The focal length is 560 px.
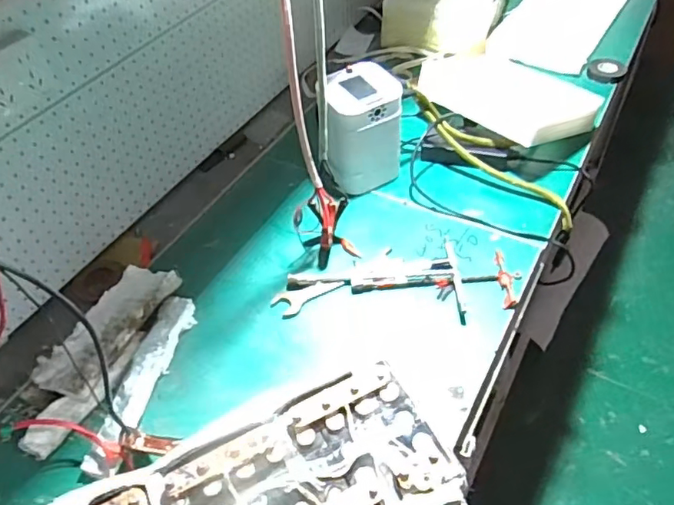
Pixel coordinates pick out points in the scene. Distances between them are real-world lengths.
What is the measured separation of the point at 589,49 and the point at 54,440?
53.39 inches

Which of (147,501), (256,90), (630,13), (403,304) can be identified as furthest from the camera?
(630,13)

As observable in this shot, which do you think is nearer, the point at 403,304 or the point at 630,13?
the point at 403,304

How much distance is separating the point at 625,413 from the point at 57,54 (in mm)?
1595

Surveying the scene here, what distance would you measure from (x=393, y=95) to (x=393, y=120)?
4.3 centimetres

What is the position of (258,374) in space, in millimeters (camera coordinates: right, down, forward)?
(-118, 185, 841)

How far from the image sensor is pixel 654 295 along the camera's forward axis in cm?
178.6

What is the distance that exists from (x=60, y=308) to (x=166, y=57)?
491 millimetres

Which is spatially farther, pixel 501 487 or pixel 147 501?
pixel 501 487

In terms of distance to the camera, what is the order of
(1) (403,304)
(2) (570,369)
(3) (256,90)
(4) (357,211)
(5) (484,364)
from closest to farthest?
(5) (484,364)
(1) (403,304)
(4) (357,211)
(3) (256,90)
(2) (570,369)

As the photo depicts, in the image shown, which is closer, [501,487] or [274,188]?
[274,188]

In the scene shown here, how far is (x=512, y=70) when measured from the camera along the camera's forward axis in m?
1.27

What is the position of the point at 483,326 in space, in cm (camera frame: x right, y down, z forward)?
(22.6, 11.4, 86.0)

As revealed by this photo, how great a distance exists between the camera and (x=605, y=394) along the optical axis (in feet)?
5.21

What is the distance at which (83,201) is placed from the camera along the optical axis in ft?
3.24

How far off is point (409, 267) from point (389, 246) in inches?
2.54

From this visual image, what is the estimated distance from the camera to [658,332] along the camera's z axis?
66.91 inches

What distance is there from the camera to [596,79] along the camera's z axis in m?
1.24

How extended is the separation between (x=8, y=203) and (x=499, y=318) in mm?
782

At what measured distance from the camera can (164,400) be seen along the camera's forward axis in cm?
80.9

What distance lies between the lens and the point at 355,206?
3.474 ft

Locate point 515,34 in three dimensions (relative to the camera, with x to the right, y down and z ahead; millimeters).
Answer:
(449, -549, 1406)

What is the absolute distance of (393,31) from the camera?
1.40 metres
